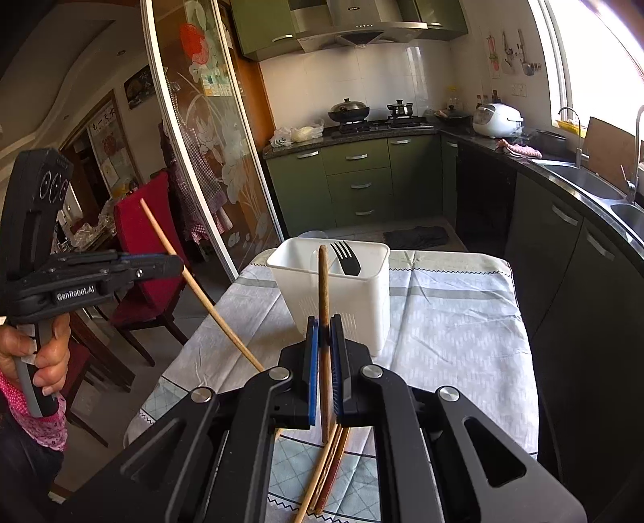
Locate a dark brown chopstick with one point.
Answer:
(323,281)

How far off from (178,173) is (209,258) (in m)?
1.33

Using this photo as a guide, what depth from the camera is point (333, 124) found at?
1.92m

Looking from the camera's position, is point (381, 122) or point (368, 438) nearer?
point (368, 438)

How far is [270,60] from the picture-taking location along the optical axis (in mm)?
1593

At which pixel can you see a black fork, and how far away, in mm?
[344, 258], 318 mm

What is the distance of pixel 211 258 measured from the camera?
7.438 feet

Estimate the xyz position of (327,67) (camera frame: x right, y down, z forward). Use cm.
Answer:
(6.3, -169.7, 162.7)

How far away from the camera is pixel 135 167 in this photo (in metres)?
2.23

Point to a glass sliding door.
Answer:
(193,141)

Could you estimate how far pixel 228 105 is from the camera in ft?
3.91

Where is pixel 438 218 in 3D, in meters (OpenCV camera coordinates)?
(0.977, -0.386, 1.849)

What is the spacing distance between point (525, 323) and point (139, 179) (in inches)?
147.65

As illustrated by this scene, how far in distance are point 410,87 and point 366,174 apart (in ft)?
3.34

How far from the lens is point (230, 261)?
3.599 feet

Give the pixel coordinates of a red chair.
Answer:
(147, 225)

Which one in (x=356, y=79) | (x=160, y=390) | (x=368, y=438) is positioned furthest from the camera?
(x=356, y=79)

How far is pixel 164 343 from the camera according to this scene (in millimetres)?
1446

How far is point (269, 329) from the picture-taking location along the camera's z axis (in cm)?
43.0

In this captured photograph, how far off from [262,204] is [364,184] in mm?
746

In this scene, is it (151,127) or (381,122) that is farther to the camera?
(151,127)
